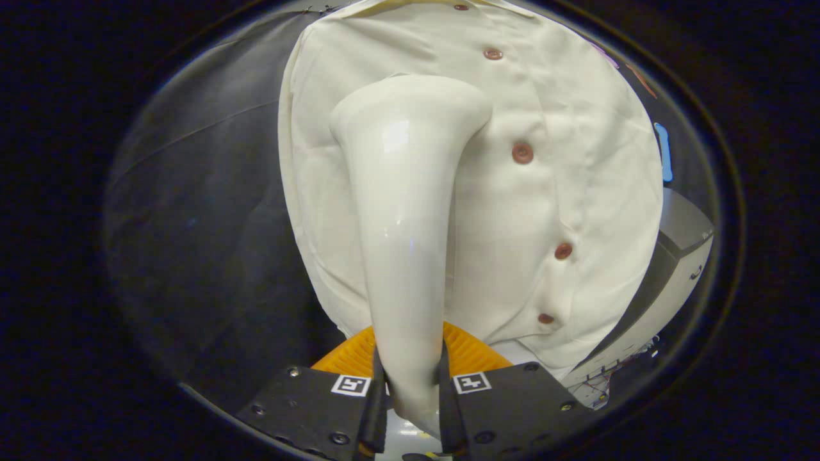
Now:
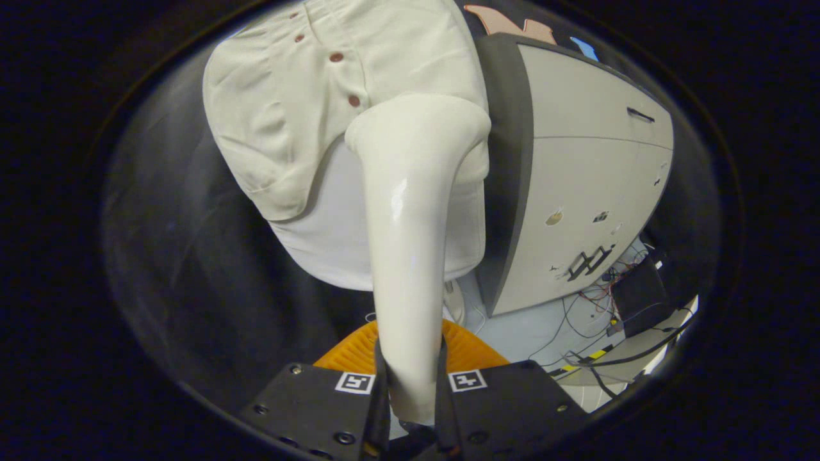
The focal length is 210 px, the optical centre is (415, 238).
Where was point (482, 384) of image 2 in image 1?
on the gripper
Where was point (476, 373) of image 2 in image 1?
on the gripper
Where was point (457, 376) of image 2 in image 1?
on the gripper
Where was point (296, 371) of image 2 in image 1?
on the gripper
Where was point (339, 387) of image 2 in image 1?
on the gripper
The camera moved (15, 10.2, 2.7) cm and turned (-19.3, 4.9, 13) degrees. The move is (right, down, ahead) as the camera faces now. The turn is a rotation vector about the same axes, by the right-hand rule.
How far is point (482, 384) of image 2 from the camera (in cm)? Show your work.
Match in image 1: it moves with the camera, so can't triangulate
Depth ≈ 5.8 cm
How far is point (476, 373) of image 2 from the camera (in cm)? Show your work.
Match in image 1: it moves with the camera, so can't triangulate
Depth ≈ 6.5 cm
